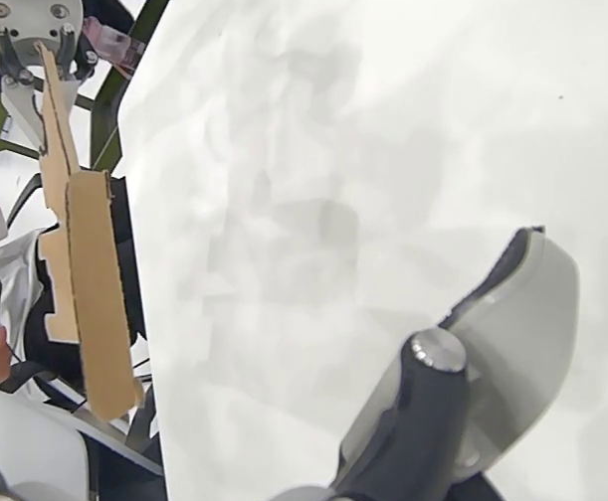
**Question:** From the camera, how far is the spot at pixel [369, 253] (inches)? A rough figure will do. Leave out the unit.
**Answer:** 12

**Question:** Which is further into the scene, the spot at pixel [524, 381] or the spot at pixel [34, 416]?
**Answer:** spot at pixel [34, 416]

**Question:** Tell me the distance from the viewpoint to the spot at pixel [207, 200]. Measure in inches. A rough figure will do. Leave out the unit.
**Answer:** 18

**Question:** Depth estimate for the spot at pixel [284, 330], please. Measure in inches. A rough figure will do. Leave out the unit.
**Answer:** 13

